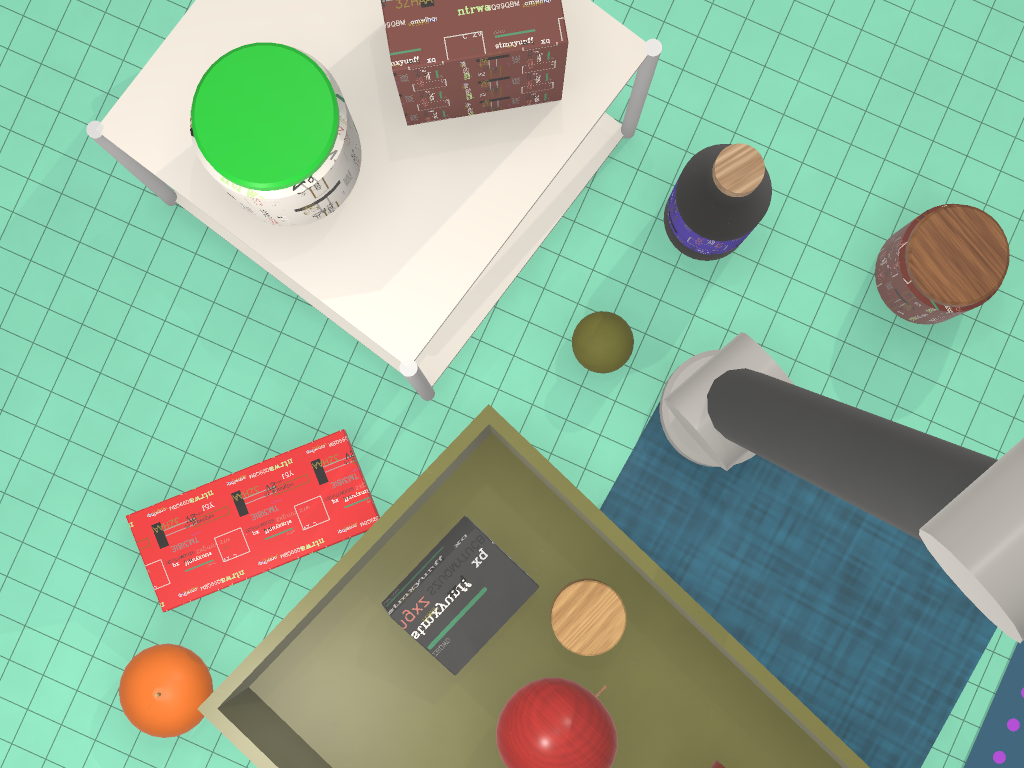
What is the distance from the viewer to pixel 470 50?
44.29 inches

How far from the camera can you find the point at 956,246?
1.447 m

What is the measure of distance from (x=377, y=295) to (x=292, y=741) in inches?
14.68

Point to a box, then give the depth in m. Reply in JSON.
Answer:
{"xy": [459, 595], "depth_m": 1.509}

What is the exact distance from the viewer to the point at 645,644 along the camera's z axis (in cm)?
155.1

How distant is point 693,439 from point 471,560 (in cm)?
17.2

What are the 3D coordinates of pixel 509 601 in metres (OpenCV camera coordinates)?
(-0.002, 0.147, 1.519)

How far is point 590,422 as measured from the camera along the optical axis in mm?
1564

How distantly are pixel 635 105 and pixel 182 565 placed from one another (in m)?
0.440

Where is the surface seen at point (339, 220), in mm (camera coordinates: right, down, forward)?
(-99, -93, 1283)

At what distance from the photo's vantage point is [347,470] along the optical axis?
154.0 cm

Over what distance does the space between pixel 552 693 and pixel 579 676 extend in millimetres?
70

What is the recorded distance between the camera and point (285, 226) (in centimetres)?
128.3

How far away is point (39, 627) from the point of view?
1.556 meters

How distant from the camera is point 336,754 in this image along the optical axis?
5.074 ft
